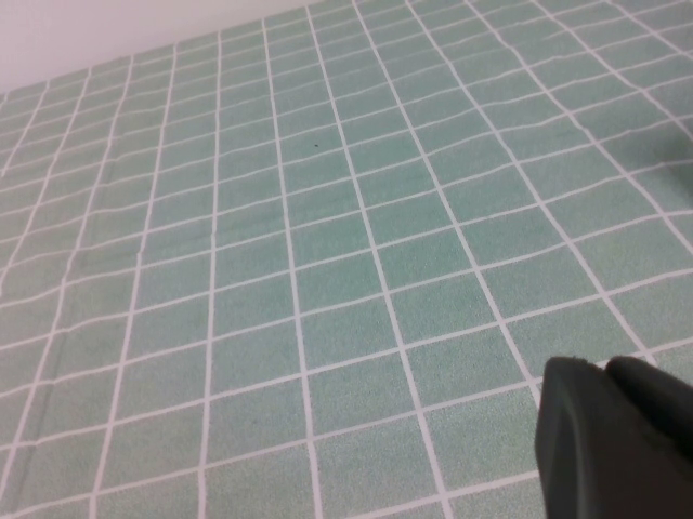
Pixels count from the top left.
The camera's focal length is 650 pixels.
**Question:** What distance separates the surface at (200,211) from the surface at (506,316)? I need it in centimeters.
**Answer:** About 27.7 centimetres

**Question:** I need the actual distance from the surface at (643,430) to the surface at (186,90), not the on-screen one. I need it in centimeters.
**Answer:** About 72.1 centimetres

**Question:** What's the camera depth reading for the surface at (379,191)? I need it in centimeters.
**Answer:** About 47.8 centimetres

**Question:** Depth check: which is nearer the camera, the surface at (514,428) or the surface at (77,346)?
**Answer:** The surface at (514,428)

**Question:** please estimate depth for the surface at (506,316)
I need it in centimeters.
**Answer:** About 35.4 centimetres

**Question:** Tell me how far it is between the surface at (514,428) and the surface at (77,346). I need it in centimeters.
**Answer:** About 29.2 centimetres

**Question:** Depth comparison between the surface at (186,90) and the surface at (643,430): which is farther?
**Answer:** The surface at (186,90)

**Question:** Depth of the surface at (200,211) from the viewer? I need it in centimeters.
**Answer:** About 52.9 centimetres

